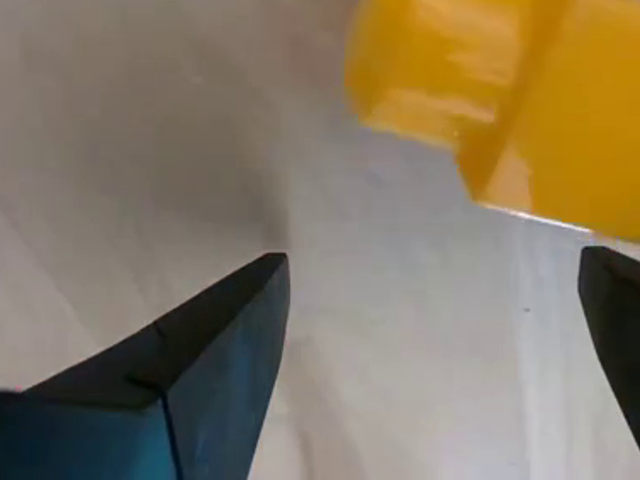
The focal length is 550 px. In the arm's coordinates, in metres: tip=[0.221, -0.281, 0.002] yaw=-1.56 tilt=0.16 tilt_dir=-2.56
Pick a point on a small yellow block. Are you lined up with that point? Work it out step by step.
Small yellow block: pixel (611, 112)
Where the gripper would land: (418, 234)
Error right in the picture ≈ 0.020 m
Error up in the picture ≈ 0.041 m
Picture right, in the arm's axes = (cos(yaw), sin(yaw)) = (cos(-1.56), sin(-1.56)) = (0.011, -1.000)
Picture up, in the arm's axes = (-sin(yaw), cos(yaw)) = (1.000, 0.011)
Move = error right × picture right + error up × picture up = 0.020 × (0.011, -1.000) + 0.041 × (1.000, 0.011) = (0.041, -0.020) m
Target = tip + move = (0.221, -0.281) + (0.041, -0.020) = (0.262, -0.301) m
Length of the move = √(0.041² + (-0.020)²) = 0.046 m
Lined up (within 0.02 m)? 0.046 ≥ 0.02, so no
